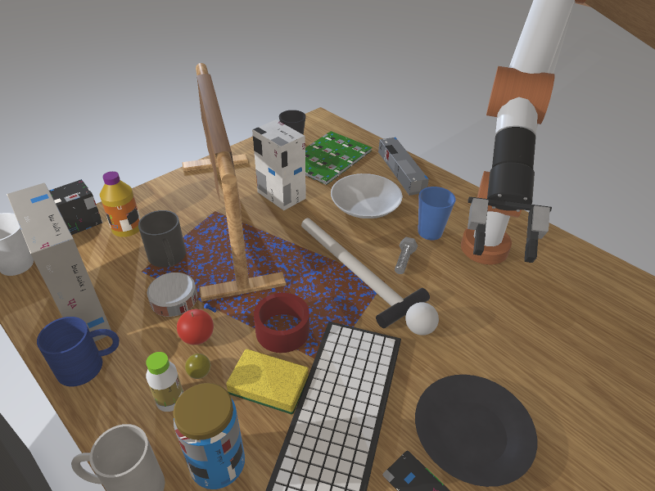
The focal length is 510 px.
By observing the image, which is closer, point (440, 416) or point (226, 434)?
point (226, 434)

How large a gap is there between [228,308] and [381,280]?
28.9 centimetres

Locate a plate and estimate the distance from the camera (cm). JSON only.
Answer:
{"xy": [476, 430], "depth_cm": 76.4}

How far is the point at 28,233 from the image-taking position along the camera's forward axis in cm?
74.7

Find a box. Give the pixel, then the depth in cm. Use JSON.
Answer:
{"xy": [280, 164], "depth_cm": 107.5}

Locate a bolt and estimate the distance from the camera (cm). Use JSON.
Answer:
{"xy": [406, 251], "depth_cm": 102.5}

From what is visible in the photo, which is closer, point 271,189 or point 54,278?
point 54,278

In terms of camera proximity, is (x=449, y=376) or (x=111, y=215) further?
(x=111, y=215)

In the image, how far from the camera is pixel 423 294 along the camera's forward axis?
939mm

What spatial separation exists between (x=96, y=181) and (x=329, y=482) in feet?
6.823

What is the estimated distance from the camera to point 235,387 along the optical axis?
0.784m

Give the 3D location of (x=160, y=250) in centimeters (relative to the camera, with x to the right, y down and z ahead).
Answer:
(-32.0, 0.9, 98.2)

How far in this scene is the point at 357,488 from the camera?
2.245 ft

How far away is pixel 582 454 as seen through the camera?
744mm

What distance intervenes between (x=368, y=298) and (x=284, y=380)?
248 mm

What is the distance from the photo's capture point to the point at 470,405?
2.608 ft

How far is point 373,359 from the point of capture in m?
0.839

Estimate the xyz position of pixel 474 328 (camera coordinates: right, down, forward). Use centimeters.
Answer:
(26.3, 14.9, 91.4)

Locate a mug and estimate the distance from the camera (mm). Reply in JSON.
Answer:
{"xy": [164, 242], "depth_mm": 956}

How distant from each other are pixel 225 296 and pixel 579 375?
628mm

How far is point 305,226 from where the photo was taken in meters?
1.086
